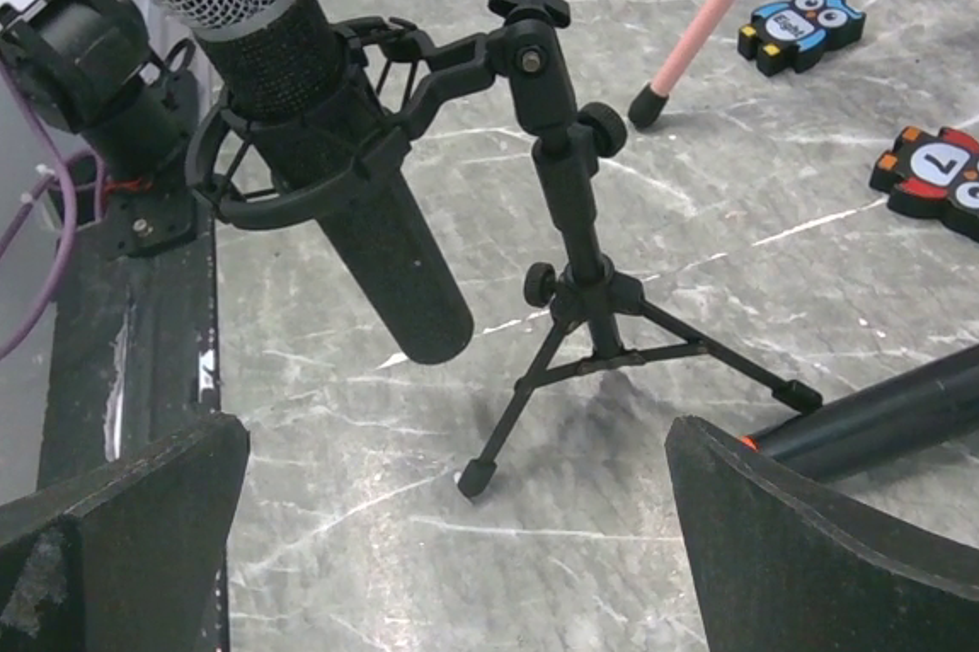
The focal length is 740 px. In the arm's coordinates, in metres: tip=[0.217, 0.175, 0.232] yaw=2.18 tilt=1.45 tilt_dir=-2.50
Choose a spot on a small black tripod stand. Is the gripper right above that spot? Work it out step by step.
Small black tripod stand: at (595, 293)
Going straight down, the gripper lands at: (579, 646)
Gap right in the image ≈ 0.026 m
Gap up in the image ≈ 0.123 m
Image right, in the arm's axes = (cos(yaw), sin(yaw)) = (cos(2.18), sin(2.18)) = (-0.572, 0.820)
Image up, in the arm's axes = (-sin(yaw), cos(yaw)) = (-0.820, -0.572)
Move = gap right × image right + gap up × image up = 0.026 × (-0.572, 0.820) + 0.123 × (-0.820, -0.572) = (-0.116, -0.049) m
New position = tip + move = (0.217, 0.175) + (-0.116, -0.049) = (0.101, 0.126) m
Distance to move = √((-0.116)² + (-0.049)²) = 0.126 m
Lined up (within 0.02 m)? 0.126 ≥ 0.02, so no
